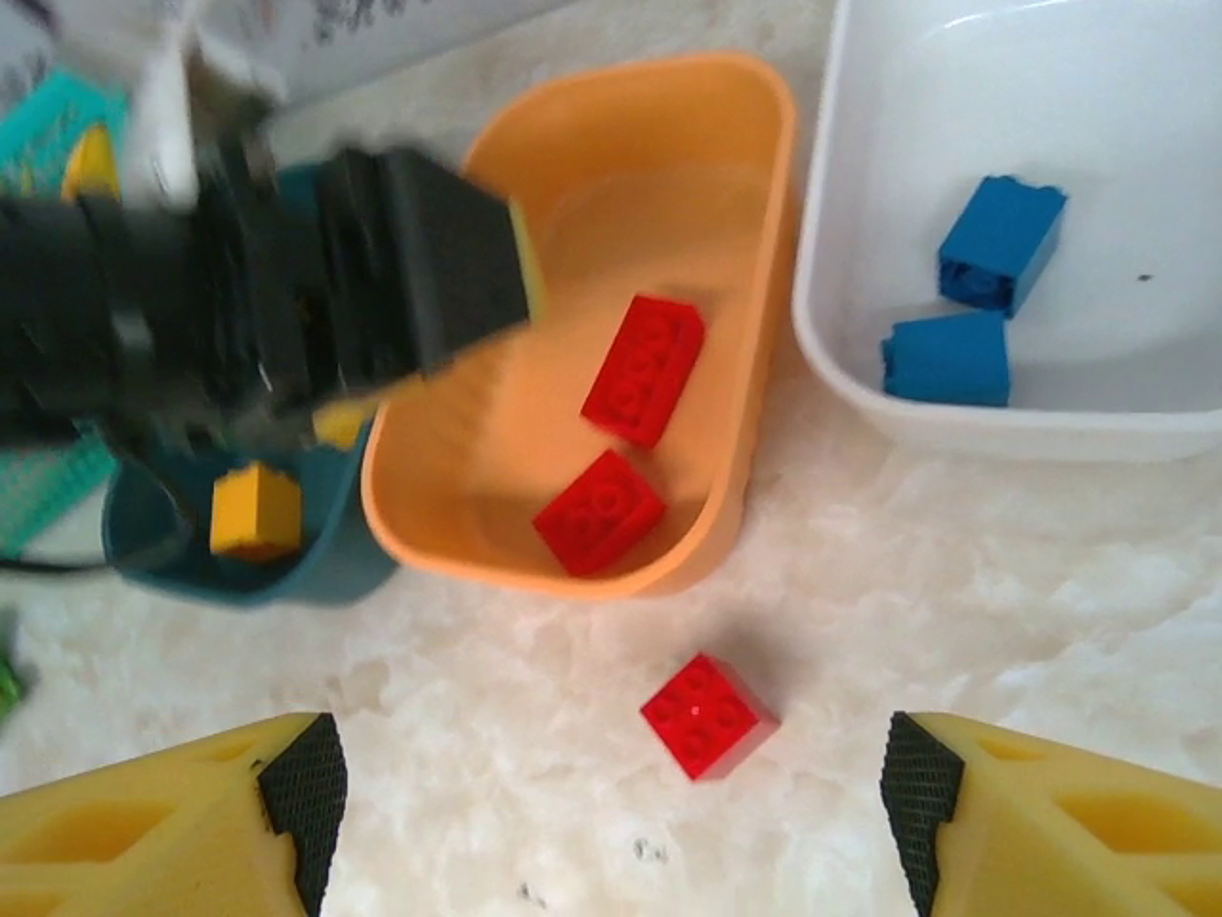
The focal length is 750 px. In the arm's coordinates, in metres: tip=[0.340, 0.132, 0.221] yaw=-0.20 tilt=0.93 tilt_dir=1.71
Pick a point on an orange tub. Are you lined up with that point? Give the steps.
Orange tub: pixel (573, 230)
Going straight down, the gripper lands at: (847, 775)
Gap right in the picture ≈ -0.108 m
Gap up in the picture ≈ 0.273 m
Picture right, in the arm's axes = (cos(yaw), sin(yaw)) = (cos(-0.20), sin(-0.20)) = (0.980, -0.199)
Picture up, in the arm's axes = (-sin(yaw), cos(yaw)) = (0.199, 0.980)
Move = gap right × picture right + gap up × picture up = -0.108 × (0.980, -0.199) + 0.273 × (0.199, 0.980) = (-0.052, 0.289) m
New position = tip + move = (0.340, 0.132) + (-0.052, 0.289) = (0.288, 0.421) m
Length of the move = √((-0.052)² + 0.289²) = 0.294 m
Lined up (within 0.02 m)? 0.294 ≥ 0.02, so no
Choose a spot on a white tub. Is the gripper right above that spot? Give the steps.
White tub: pixel (1148, 191)
Going straight down, the gripper lands at: (847, 775)
Gap right in the picture ≈ 0.144 m
Gap up in the picture ≈ 0.213 m
Picture right, in the arm's axes = (cos(yaw), sin(yaw)) = (cos(-0.20), sin(-0.20)) = (0.980, -0.199)
Picture up, in the arm's axes = (-sin(yaw), cos(yaw)) = (0.199, 0.980)
Move = gap right × picture right + gap up × picture up = 0.144 × (0.980, -0.199) + 0.213 × (0.199, 0.980) = (0.184, 0.180) m
New position = tip + move = (0.340, 0.132) + (0.184, 0.180) = (0.524, 0.312) m
Length of the move = √(0.184² + 0.180²) = 0.257 m
Lined up (within 0.02 m)? 0.257 ≥ 0.02, so no
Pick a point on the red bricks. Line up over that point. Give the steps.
Red bricks: pixel (642, 369)
Going straight down, the gripper lands at: (847, 775)
Gap right in the picture ≈ -0.065 m
Gap up in the picture ≈ 0.168 m
Picture right, in the arm's axes = (cos(yaw), sin(yaw)) = (cos(-0.20), sin(-0.20)) = (0.980, -0.199)
Picture up, in the arm's axes = (-sin(yaw), cos(yaw)) = (0.199, 0.980)
Move = gap right × picture right + gap up × picture up = -0.065 × (0.980, -0.199) + 0.168 × (0.199, 0.980) = (-0.030, 0.178) m
New position = tip + move = (0.340, 0.132) + (-0.030, 0.178) = (0.310, 0.310) m
Length of the move = √((-0.030)² + 0.178²) = 0.181 m
Lined up before moving (within 0.02 m)? 0.181 ≥ 0.02, so no
